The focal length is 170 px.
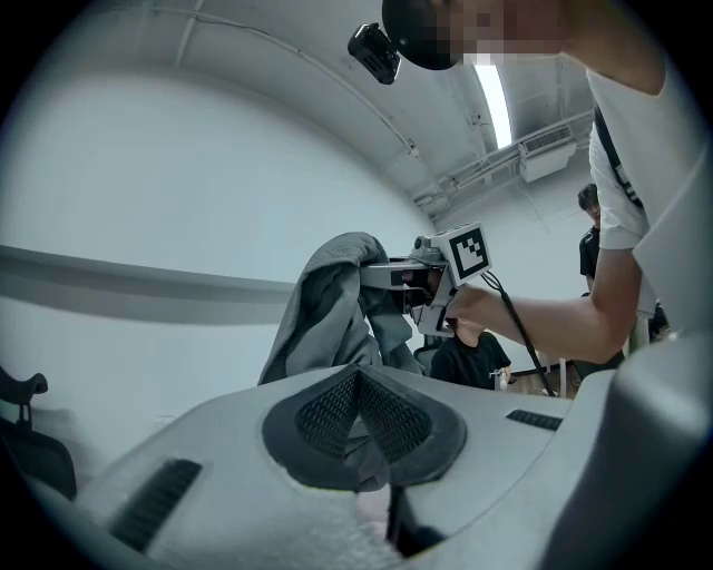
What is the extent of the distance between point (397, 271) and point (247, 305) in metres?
0.70

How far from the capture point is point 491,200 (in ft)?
7.39

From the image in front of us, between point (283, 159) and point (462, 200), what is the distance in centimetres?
299.7

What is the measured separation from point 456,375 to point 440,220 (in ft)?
9.67

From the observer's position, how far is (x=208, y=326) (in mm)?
527

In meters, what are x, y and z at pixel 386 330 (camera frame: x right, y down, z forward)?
(0.041, 0.062, 0.225)

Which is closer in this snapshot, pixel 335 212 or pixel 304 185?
pixel 304 185

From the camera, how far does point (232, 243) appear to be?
0.54 m

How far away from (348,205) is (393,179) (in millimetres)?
1447

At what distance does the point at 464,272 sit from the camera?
0.595ft

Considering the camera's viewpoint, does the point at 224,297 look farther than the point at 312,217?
No

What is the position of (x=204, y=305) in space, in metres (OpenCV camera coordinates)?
(-0.598, 0.082, 0.535)

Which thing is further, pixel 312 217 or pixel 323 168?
pixel 323 168

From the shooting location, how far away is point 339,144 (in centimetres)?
139.1

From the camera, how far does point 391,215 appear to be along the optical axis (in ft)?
5.38

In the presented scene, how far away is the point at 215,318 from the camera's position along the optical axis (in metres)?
0.55

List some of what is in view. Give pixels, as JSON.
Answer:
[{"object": "garment", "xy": [333, 312]}]

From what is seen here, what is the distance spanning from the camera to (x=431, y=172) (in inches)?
83.77
